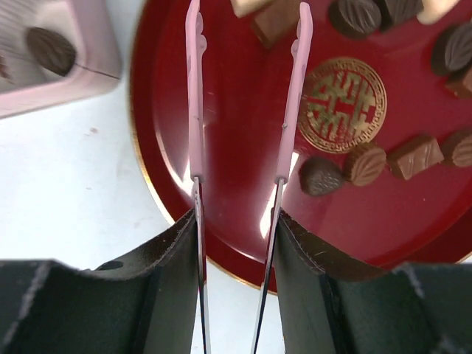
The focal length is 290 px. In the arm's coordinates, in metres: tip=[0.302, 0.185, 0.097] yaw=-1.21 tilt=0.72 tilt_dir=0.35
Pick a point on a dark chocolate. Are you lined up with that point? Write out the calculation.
Dark chocolate: at (356, 18)
Going straight down, the gripper lands at: (237, 183)
Offset right in the picture ≈ 0.079 m
Offset up in the picture ≈ 0.113 m
Picture right, in the arm's axes = (cos(yaw), sin(yaw)) = (cos(-1.21), sin(-1.21)) = (0.353, -0.936)
Picture up, in the arm's axes = (-sin(yaw), cos(yaw)) = (0.936, 0.353)
Move = offset right · picture right + offset up · picture up = 0.079 · (0.353, -0.936) + 0.113 · (0.936, 0.353) = (0.134, -0.034) m
Target = tip + move = (0.302, 0.185) + (0.134, -0.034) = (0.436, 0.151) m
Length of the move = √(0.134² + (-0.034)²) = 0.138 m
Lined up (within 0.02 m)? 0.138 ≥ 0.02, so no
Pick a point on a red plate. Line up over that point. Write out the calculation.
Red plate: at (387, 223)
Going straight down, the gripper lands at: (237, 183)
Offset right in the picture ≈ 0.124 m
Offset up in the picture ≈ -0.035 m
Picture right, in the arm's axes = (cos(yaw), sin(yaw)) = (cos(-1.21), sin(-1.21)) = (0.353, -0.936)
Picture up, in the arm's axes = (-sin(yaw), cos(yaw)) = (0.936, 0.353)
Move = offset right · picture right + offset up · picture up = 0.124 · (0.353, -0.936) + (-0.035) · (0.936, 0.353) = (0.011, -0.128) m
Target = tip + move = (0.302, 0.185) + (0.011, -0.128) = (0.313, 0.057) m
Length of the move = √(0.011² + (-0.128)²) = 0.128 m
Lined up before the move (within 0.02 m)? 0.128 ≥ 0.02, so no
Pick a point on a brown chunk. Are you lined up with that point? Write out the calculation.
Brown chunk: at (456, 149)
Going straight down, the gripper lands at: (237, 183)
Offset right in the picture ≈ 0.162 m
Offset up in the picture ≈ 0.027 m
Picture right, in the arm's axes = (cos(yaw), sin(yaw)) = (cos(-1.21), sin(-1.21)) = (0.353, -0.936)
Picture up, in the arm's axes = (-sin(yaw), cos(yaw)) = (0.936, 0.353)
Move = offset right · picture right + offset up · picture up = 0.162 · (0.353, -0.936) + 0.027 · (0.936, 0.353) = (0.082, -0.142) m
Target = tip + move = (0.302, 0.185) + (0.082, -0.142) = (0.384, 0.043) m
Length of the move = √(0.082² + (-0.142)²) = 0.164 m
Lined up (within 0.02 m)? 0.164 ≥ 0.02, so no
